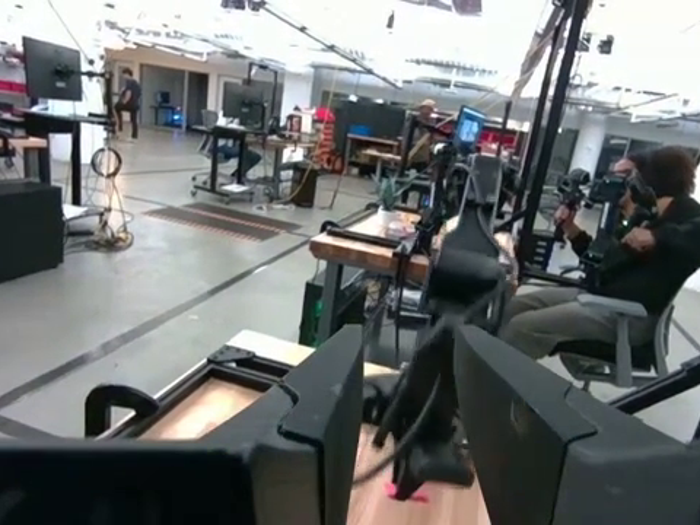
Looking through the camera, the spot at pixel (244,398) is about 75 cm away.
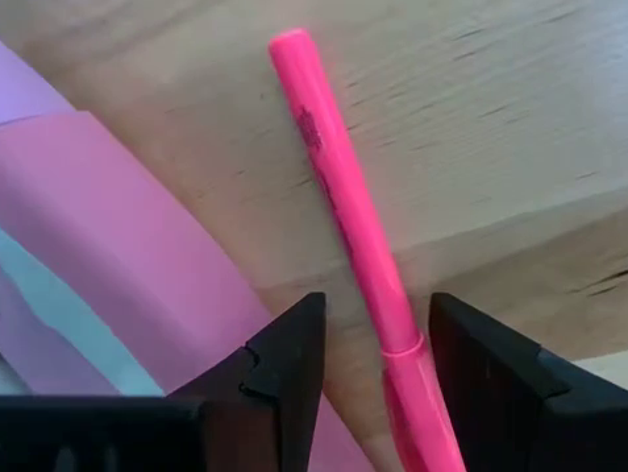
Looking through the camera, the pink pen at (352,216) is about 10 cm away.
